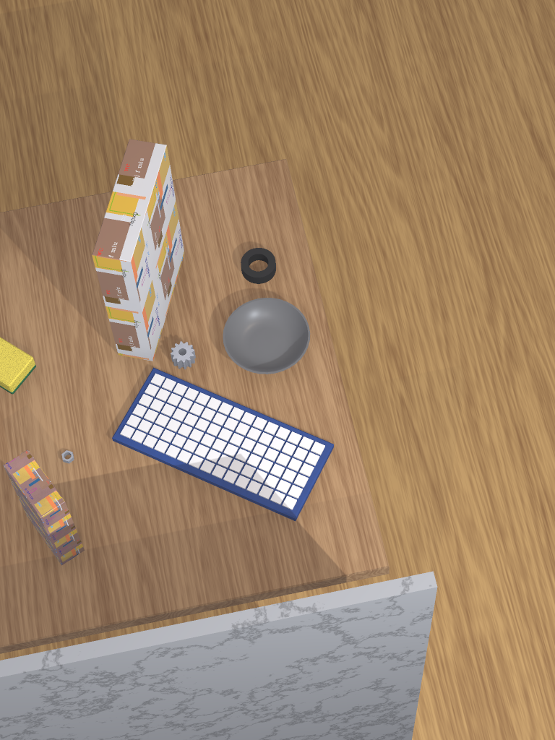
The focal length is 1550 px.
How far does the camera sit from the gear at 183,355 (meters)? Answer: Approx. 2.36 m
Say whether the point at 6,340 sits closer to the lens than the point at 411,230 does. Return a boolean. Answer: True
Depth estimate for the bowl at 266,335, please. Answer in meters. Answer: Approx. 2.37 m
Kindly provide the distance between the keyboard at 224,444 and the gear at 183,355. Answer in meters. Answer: Approx. 0.17 m
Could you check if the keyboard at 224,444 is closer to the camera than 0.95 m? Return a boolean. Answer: False
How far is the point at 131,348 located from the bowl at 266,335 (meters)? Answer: Approx. 0.21 m
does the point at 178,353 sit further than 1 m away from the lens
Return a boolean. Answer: True
